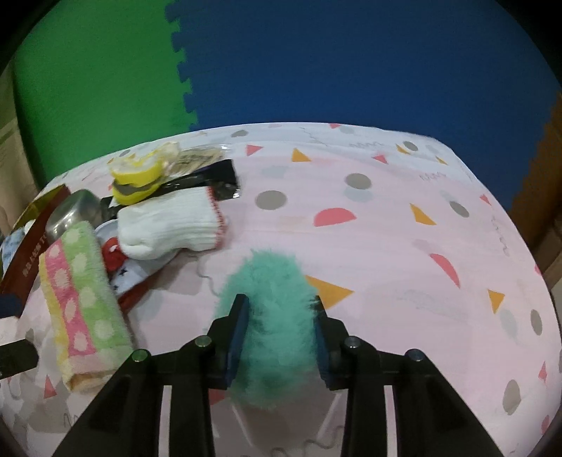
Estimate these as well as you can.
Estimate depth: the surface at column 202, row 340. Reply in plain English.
Looks like 0.077 meters.
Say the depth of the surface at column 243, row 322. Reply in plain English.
0.101 meters from the camera.
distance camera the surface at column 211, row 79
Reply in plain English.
0.318 meters from the camera.
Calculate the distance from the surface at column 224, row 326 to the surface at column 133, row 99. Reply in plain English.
Around 0.528 meters.
